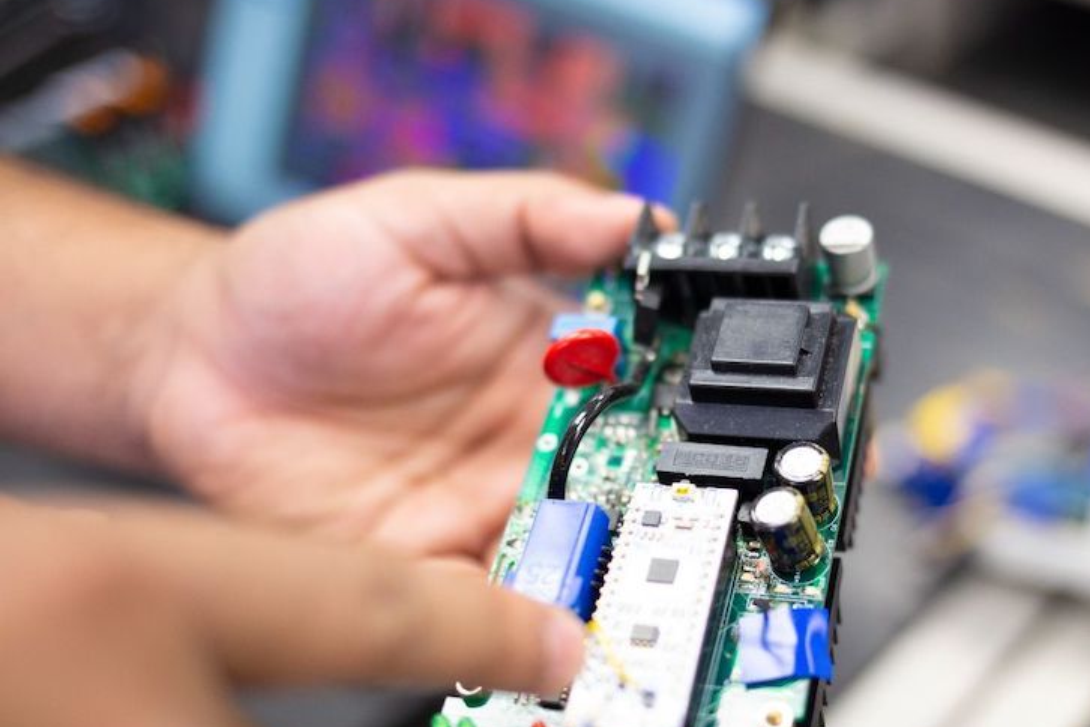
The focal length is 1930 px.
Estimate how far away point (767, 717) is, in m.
0.331
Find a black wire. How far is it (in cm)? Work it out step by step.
Pixel: (587, 422)
Opposite edges: (547, 497), (647, 355)
Span in pixels = √((647 - 547)² + (497 - 355)²) = 174 px
Physical span ≈ 3.3 cm
Distance = focal length · physical span / span in pixels = 1930 · 3.3 / 174 = 36.6 cm
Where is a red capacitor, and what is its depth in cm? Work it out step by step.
Pixel: (583, 358)
Opposite edges: (542, 368), (620, 349)
Span in pixels = √((620 - 542)² + (368 - 349)²) = 80 px
Physical span ≈ 1.6 cm
Distance = focal length · physical span / span in pixels = 1930 · 1.6 / 80 = 38.6 cm
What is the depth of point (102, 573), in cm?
25.6
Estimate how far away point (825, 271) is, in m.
0.392
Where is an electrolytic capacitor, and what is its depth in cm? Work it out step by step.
Pixel: (787, 530)
Opposite edges: (769, 490), (803, 570)
Span in pixels = √((803 - 769)² + (570 - 490)²) = 87 px
Physical span ≈ 1.5 cm
Distance = focal length · physical span / span in pixels = 1930 · 1.5 / 87 = 33.3 cm
